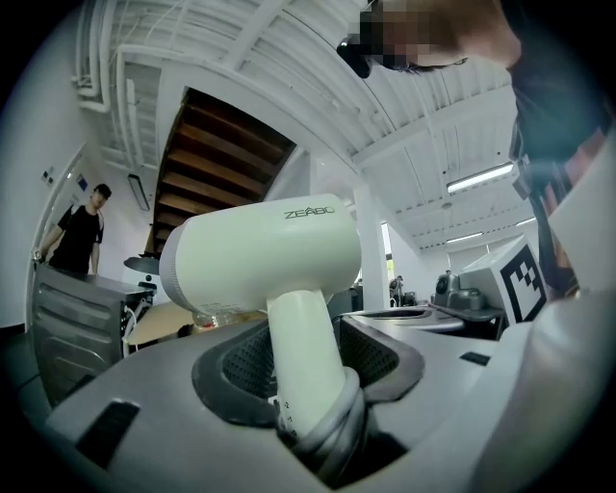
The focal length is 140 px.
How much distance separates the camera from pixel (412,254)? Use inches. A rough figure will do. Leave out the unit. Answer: 202
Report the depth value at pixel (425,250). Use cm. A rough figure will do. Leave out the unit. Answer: 481
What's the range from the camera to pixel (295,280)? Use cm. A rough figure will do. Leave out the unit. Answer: 8
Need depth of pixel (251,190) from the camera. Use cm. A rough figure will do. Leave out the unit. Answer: 160
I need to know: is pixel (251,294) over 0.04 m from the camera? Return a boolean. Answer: true
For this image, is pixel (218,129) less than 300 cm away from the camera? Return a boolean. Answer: true
